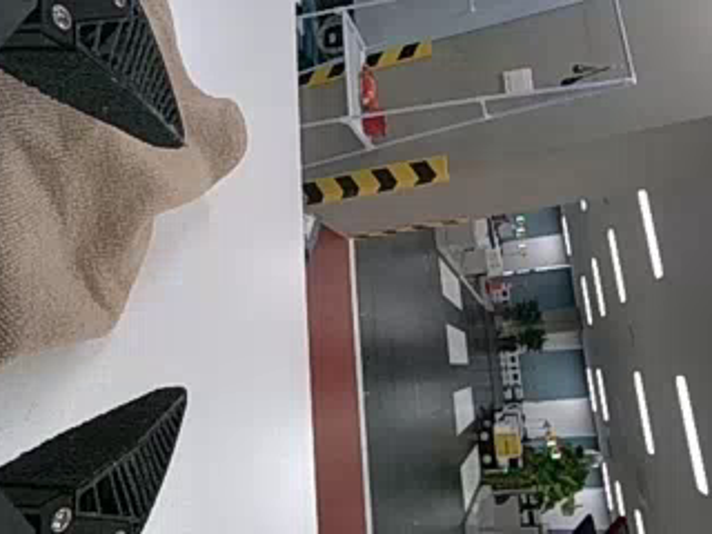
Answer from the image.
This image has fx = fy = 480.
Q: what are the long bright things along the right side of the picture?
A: ceiling lights
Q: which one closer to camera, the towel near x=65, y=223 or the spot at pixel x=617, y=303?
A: towel near x=65, y=223
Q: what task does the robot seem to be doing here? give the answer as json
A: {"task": "handling a piece of cloth on a white table"}
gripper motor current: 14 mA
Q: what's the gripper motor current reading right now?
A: 14 mA
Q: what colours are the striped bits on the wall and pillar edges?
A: the stripes are yellow and black.
